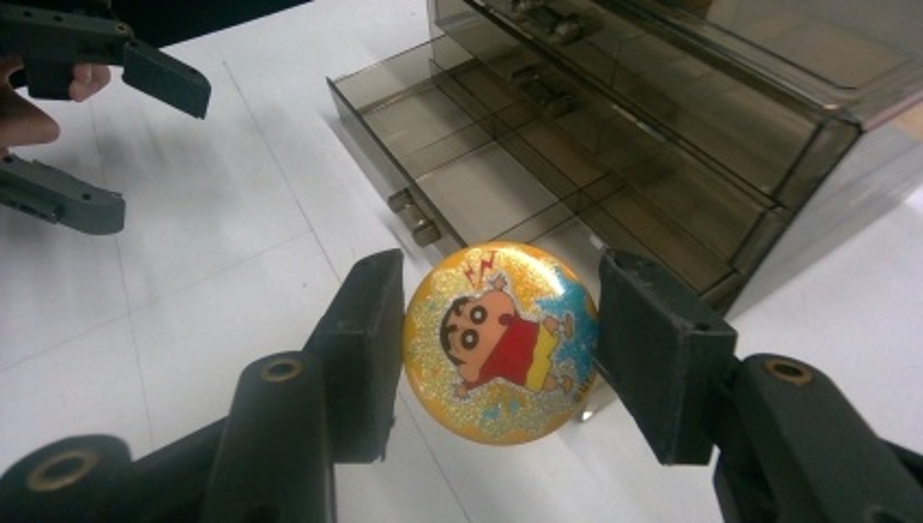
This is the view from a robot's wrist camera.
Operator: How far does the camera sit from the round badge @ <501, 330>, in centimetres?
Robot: 8.5
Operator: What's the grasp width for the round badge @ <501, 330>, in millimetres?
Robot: 36
